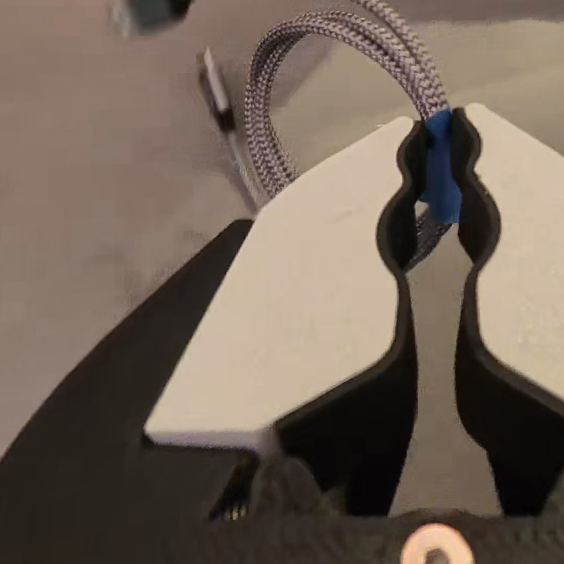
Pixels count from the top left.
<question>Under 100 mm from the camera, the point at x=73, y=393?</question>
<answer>Yep</answer>
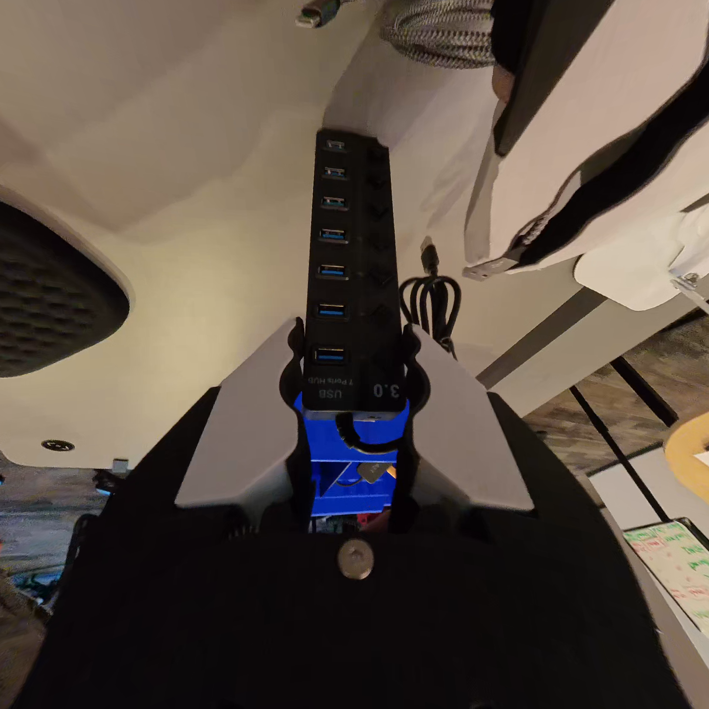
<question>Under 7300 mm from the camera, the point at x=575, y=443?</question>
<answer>Yep</answer>
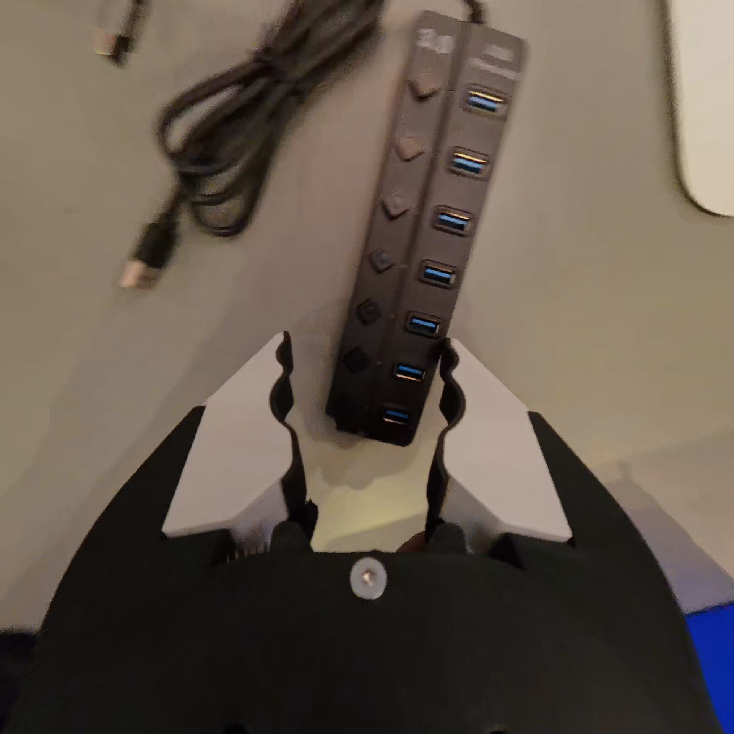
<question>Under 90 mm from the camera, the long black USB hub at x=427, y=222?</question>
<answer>Nope</answer>
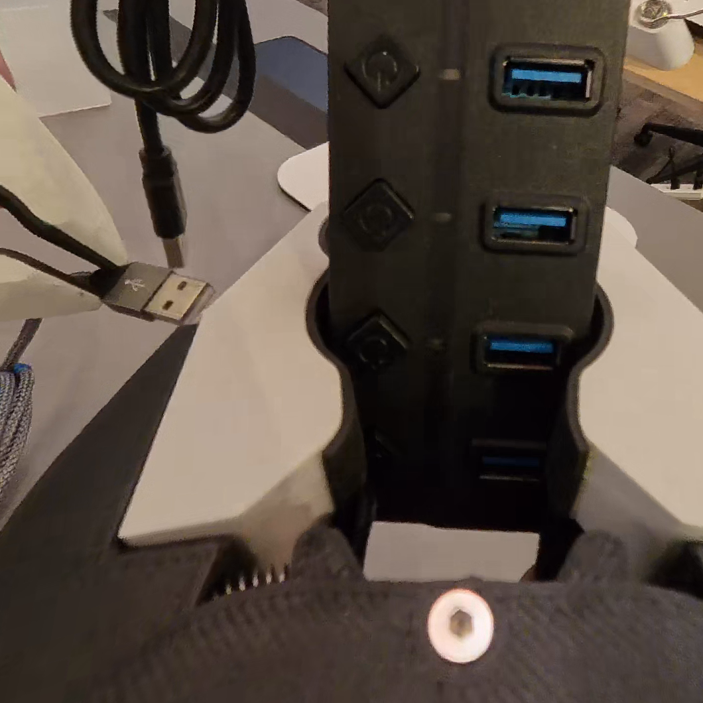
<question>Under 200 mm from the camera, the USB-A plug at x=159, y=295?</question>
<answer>Yep</answer>
